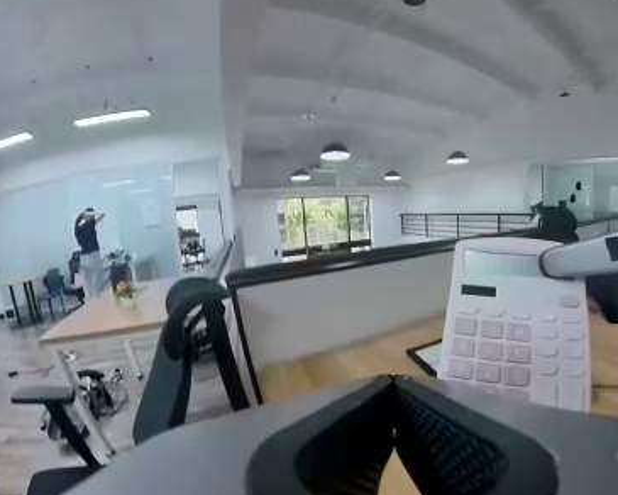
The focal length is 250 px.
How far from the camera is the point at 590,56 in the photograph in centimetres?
217.9

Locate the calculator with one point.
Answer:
(520, 333)

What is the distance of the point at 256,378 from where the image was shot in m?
0.71

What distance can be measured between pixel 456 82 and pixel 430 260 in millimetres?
5633

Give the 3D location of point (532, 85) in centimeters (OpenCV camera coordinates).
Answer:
(462.6, -383.4, 371.0)

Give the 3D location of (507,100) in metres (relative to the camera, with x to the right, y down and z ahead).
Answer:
(4.681, -3.908, 4.661)

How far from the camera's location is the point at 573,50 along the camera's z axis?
2.24m

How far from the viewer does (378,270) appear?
0.82m

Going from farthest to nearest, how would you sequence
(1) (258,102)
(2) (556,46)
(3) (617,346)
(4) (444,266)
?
(1) (258,102) → (2) (556,46) → (4) (444,266) → (3) (617,346)

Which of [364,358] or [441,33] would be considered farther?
[441,33]

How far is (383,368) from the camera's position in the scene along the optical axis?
2.055ft

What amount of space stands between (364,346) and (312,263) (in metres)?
0.31

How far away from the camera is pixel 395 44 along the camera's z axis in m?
3.47

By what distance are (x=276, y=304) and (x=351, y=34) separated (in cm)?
433.5

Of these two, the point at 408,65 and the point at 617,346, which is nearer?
the point at 617,346

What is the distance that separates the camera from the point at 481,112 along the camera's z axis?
5500 millimetres

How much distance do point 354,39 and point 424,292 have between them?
430.2 centimetres

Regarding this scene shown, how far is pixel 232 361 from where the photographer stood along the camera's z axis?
811 mm
